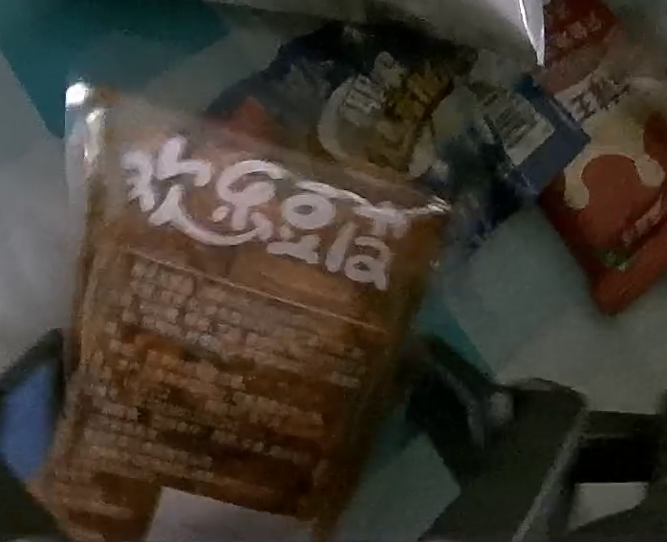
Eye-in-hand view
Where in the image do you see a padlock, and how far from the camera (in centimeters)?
This photo doesn't show any padlock.

How far does the surface at (x=254, y=228) lie from the point of view of this shot in centimeters?
Approx. 12.5 cm

Find a brown packet. Give the pixel, then the depth in centimeters.
(x=238, y=330), 12.4 cm

